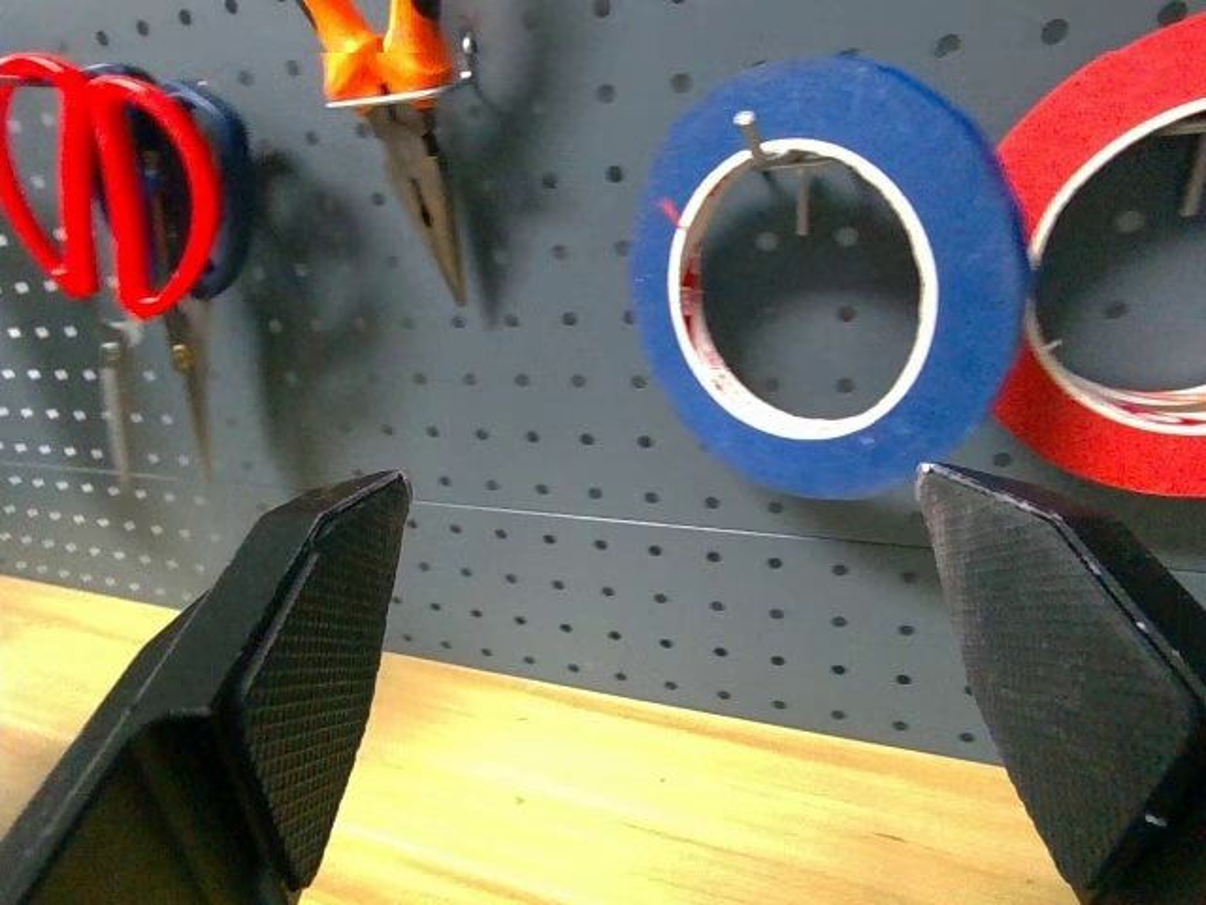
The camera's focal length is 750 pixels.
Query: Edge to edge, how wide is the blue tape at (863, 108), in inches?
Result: It's about 4.0 inches across.
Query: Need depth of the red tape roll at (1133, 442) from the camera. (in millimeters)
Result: 188 millimeters, roughly.
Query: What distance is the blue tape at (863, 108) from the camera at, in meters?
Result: Somewhere near 0.166 meters.
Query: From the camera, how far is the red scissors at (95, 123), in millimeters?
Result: Estimated at 241 millimeters.
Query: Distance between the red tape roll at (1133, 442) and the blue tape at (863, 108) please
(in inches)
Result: Just about 4.3 inches.
